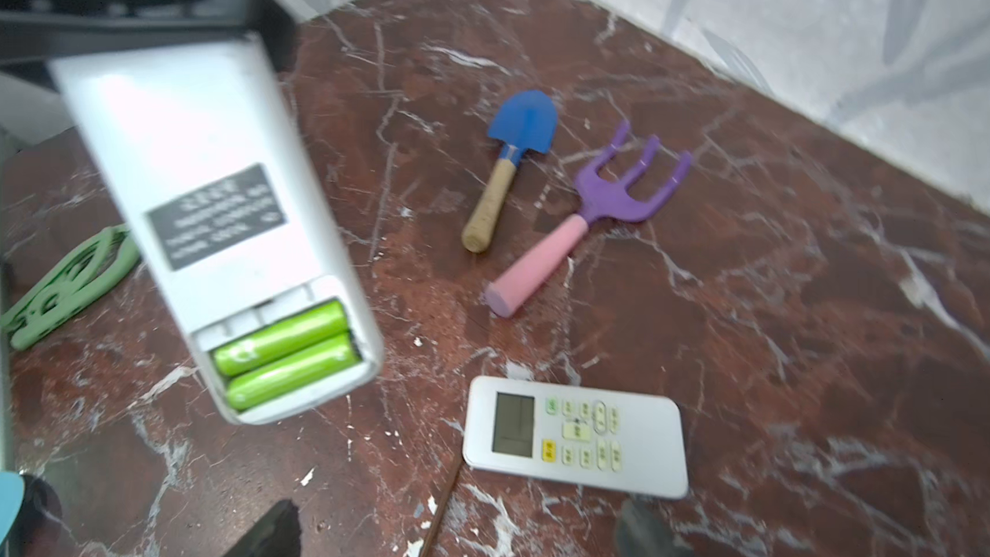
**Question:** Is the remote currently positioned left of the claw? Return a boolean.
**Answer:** False

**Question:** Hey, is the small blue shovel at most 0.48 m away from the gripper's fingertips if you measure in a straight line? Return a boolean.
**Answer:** True

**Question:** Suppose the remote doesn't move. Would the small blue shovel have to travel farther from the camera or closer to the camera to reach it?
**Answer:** Closer.

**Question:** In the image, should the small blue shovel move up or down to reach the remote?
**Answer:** Down.

